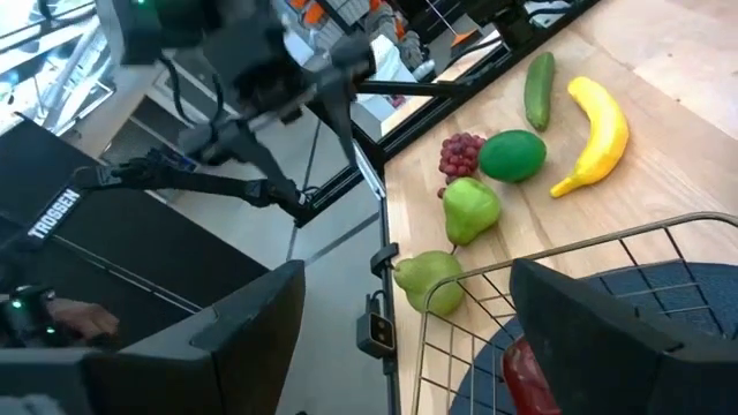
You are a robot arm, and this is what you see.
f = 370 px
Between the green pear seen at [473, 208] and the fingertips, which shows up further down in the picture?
the fingertips

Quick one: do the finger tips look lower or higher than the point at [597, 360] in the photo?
higher

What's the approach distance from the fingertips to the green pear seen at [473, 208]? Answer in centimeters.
34.3

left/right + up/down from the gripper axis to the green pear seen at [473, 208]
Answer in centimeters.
right by 11.7, down by 10.6

